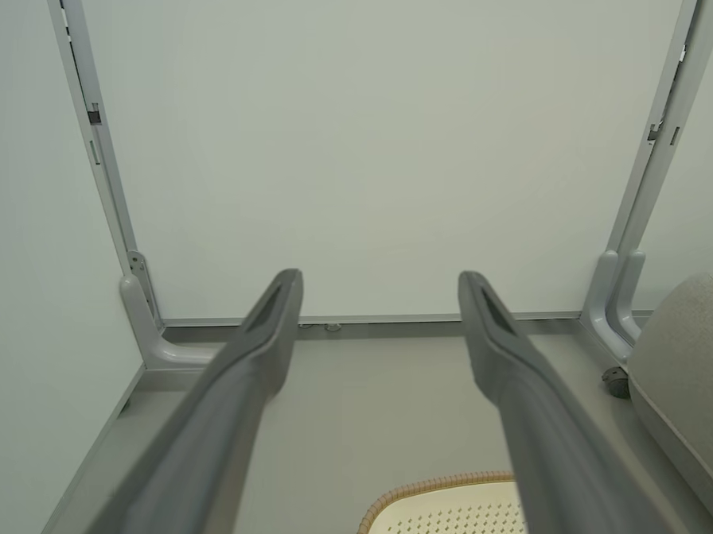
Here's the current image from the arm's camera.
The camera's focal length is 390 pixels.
> Can you measure the spot at (224, 261) to the spot at (0, 75)? (in cm)
43.7 centimeters
> Depth-wise, the spot at (537, 234) or the spot at (453, 90): which comes first?
The spot at (453, 90)
> what depth is the spot at (0, 75) at
(in cm)
38.9 centimeters
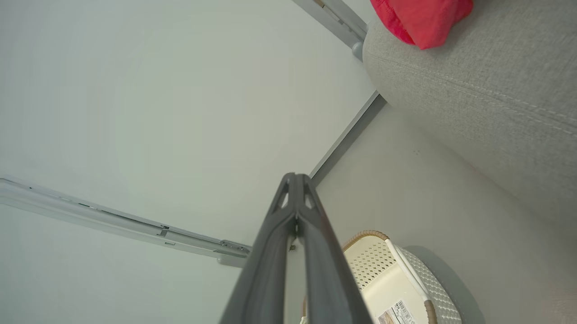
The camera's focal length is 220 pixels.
> Can you measure the spot at (388, 251) to the spot at (83, 240)? (in cm)
91.1 centimeters
> Depth-wise, the spot at (83, 240) or the spot at (459, 235): which comes first?
The spot at (459, 235)
> what depth is the spot at (531, 128) at
(in cm)
16.1 centimeters
